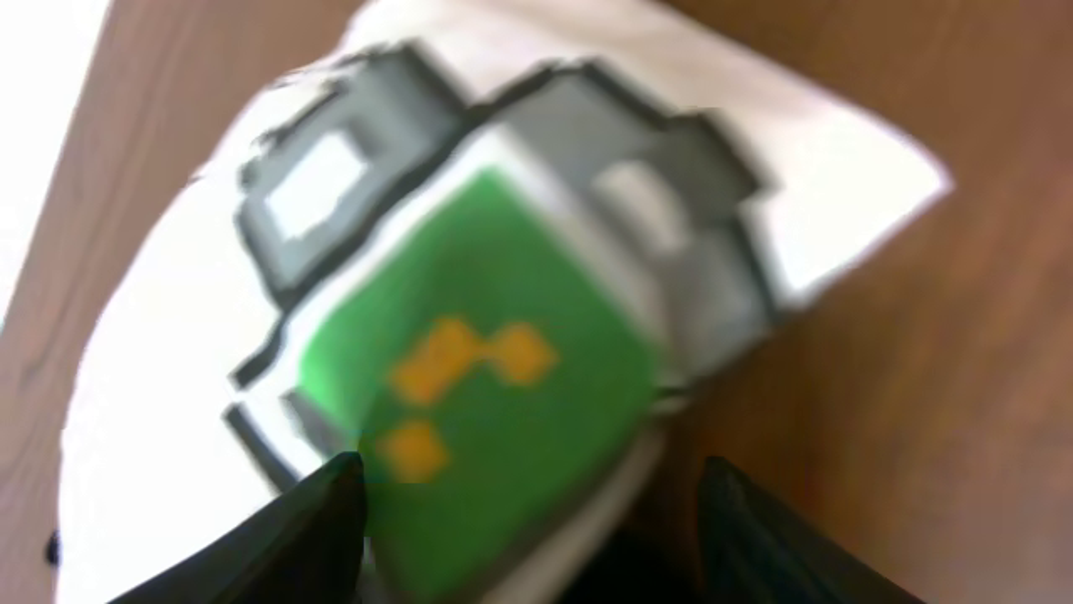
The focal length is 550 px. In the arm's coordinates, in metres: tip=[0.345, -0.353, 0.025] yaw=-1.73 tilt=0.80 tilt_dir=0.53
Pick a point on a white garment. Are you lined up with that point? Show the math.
White garment: at (805, 187)
Where the gripper would land if it went straight down: (530, 499)
Offset right in the picture ≈ 0.045 m
Offset up in the picture ≈ 0.053 m
Picture right, in the arm's axes = (cos(yaw), sin(yaw)) = (cos(-1.73), sin(-1.73)) = (-0.159, -0.987)
Picture up, in the arm's axes = (-sin(yaw), cos(yaw)) = (0.987, -0.159)
Move = offset right × picture right + offset up × picture up = 0.045 × (-0.159, -0.987) + 0.053 × (0.987, -0.159) = (0.045, -0.053) m
Target = tip + move = (0.345, -0.353) + (0.045, -0.053) = (0.390, -0.406) m
Length of the move = √(0.045² + (-0.053)²) = 0.070 m
Lined up (within 0.02 m)? 0.070 ≥ 0.02, so no
